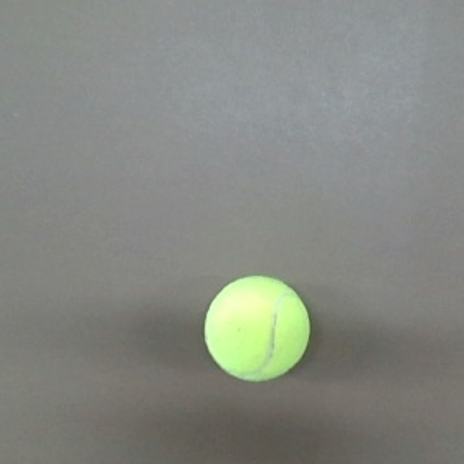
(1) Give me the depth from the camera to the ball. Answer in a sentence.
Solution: It's about 38 cm away.
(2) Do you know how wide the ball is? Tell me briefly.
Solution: roughly 7 cm
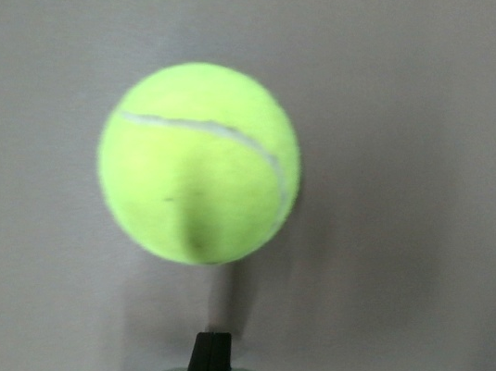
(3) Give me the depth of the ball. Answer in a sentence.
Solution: It's about 10 cm away.
